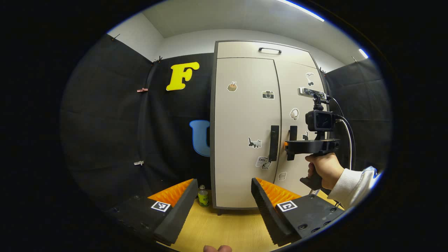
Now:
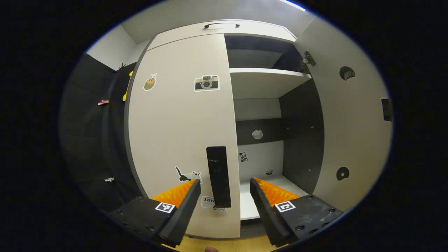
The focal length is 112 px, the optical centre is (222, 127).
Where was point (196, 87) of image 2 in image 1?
[263, 96]
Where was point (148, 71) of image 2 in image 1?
[229, 78]
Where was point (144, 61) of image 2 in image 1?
[219, 68]
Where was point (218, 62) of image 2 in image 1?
[272, 82]
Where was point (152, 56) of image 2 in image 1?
[227, 66]
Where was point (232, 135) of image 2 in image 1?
[278, 122]
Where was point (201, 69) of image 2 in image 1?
[264, 86]
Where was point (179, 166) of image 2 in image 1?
[250, 136]
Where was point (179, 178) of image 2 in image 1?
[248, 144]
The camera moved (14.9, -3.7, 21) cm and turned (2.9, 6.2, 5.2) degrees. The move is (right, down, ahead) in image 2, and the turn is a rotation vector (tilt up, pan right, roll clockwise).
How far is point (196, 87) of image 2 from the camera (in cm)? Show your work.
Same point in image 1: (263, 96)
Lens distortion: too large to triangulate
Estimated depth ≈ 20.3 cm
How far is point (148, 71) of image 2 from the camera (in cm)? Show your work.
Same point in image 1: (229, 78)
Lens distortion: too large to triangulate
Estimated depth ≈ 20.5 cm
